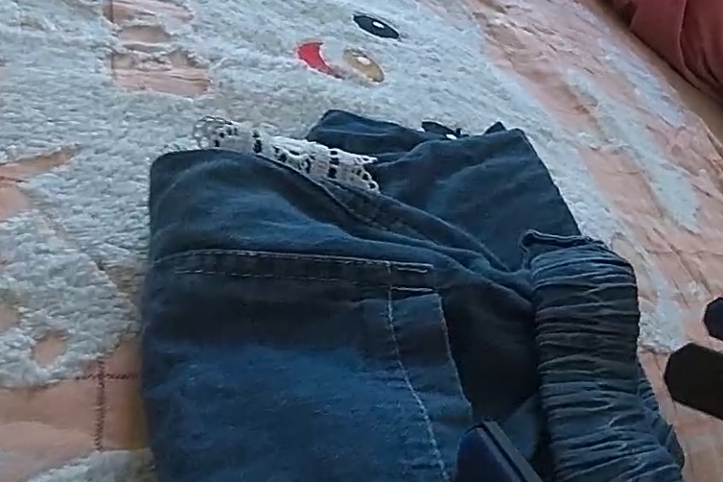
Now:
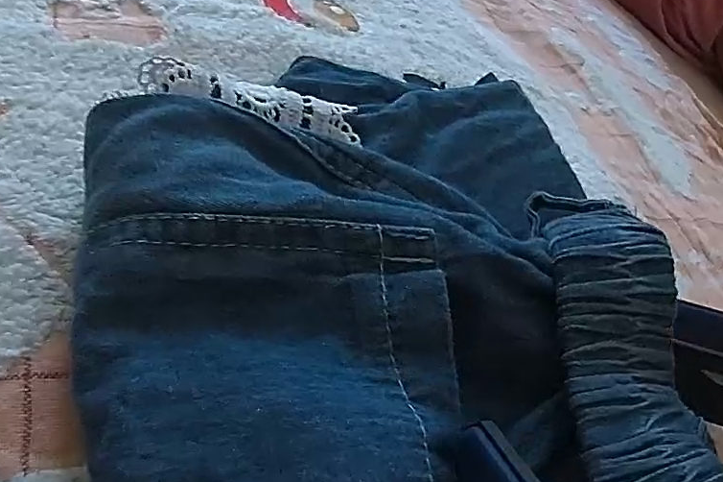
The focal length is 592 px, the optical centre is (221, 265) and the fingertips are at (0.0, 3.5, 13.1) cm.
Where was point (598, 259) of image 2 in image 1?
[572, 287]
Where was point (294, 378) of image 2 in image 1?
[315, 378]
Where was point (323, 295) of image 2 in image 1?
[342, 315]
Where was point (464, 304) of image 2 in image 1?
[459, 323]
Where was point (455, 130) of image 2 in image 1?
[463, 175]
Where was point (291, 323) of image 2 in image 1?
[315, 336]
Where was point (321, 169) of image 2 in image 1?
[344, 212]
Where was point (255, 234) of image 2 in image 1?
[288, 268]
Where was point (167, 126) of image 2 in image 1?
[218, 177]
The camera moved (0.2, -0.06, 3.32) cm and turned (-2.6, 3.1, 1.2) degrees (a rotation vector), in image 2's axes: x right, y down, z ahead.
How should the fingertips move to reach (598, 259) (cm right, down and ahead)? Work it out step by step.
Match in image 1: (572, 287)
Lens distortion: too large to triangulate
Depth ≈ 11.3 cm
Right of the camera ≈ 8.5 cm
Down from the camera ≈ -0.1 cm
Offset = (right, down, depth) − fingertips = (8.5, -0.1, 11.3) − (0.0, 3.5, 13.1) = (8.5, -3.6, -1.8) cm
Is that point where the fingertips would close? no
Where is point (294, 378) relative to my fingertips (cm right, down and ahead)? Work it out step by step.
Match in image 1: (315, 378)
Lens distortion: small
With the camera's turn undone = (315, 378) rotated by (2.6, -3.1, -1.2) degrees = (284, 348)
Parallax in y = 348 − 378 = -30 px
Pixels from centre = 348 − 265 = 83 px
Depth = (focal length × move down − pixels from centre × move ahead) / parallax = (592 × (-0.06) − 83 × 3.32) / (-30) = (-35.52 − 275.56) / (-30) = -311.08 / (-30) = 10.4 cm
Right of the camera = (x − centre x) × depth / focal length = (294 − 221) × 10.4 / 592 = 1.3 cm
Down from the camera = (y − centre y) × depth / focal length = (378 − 265) × 10.4 / 592 = 2.0 cm
Offset = (right, down, depth) − fingertips = (1.3, 2.0, 10.4) − (0.0, 3.5, 13.1) = (1.3, -1.5, -2.7) cm
Is that point where the fingertips would close? no
